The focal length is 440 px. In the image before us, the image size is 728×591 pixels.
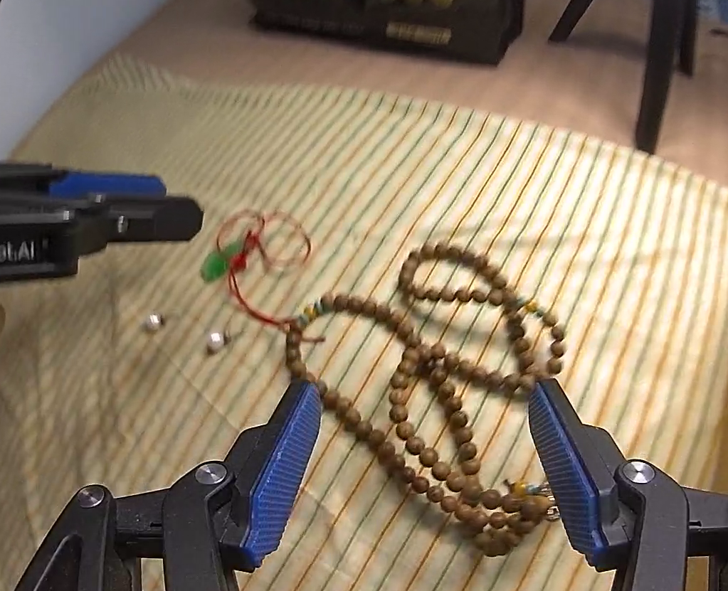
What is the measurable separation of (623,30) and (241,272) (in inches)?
13.52

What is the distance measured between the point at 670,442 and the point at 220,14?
1.644 feet

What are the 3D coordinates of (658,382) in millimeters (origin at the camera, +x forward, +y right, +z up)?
(151, 121, -38)

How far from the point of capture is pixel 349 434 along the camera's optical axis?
17.1 cm

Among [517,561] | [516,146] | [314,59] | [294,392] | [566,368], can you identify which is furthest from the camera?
[314,59]

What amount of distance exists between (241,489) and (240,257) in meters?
0.156

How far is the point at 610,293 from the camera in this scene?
0.173 meters

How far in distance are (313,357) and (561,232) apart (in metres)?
0.128

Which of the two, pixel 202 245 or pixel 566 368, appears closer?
pixel 566 368

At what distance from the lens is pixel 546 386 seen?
10.6 cm

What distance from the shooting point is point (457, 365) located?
0.171 meters

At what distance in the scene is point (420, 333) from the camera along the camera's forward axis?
0.606ft

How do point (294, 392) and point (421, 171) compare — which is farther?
point (421, 171)

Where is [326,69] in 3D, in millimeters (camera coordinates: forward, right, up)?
(286, -31, 162)

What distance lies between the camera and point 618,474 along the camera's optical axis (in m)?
0.069

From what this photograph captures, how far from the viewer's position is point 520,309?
178 mm

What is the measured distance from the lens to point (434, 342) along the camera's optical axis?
0.181m

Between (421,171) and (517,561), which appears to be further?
(421,171)

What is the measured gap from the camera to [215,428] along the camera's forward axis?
183mm

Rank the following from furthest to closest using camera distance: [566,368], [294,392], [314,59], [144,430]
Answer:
[314,59] → [144,430] → [566,368] → [294,392]

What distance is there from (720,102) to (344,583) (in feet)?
1.223

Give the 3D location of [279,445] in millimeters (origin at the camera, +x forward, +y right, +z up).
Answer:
(92, -19, -33)

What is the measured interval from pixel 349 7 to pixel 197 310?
9.09 inches
